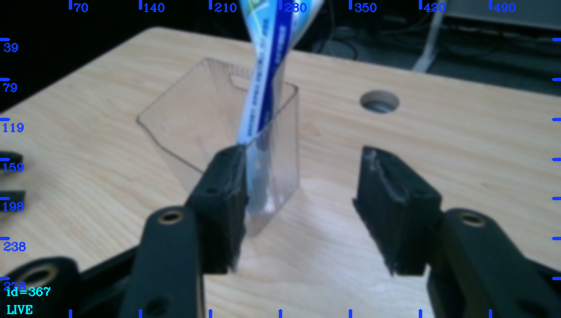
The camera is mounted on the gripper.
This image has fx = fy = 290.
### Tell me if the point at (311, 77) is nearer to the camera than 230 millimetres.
nope

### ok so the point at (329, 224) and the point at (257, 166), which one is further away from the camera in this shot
point at (329, 224)

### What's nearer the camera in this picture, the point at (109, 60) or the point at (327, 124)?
point at (327, 124)

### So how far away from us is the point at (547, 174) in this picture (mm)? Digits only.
273

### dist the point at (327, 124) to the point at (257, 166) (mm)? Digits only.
170

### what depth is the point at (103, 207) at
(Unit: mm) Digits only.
316

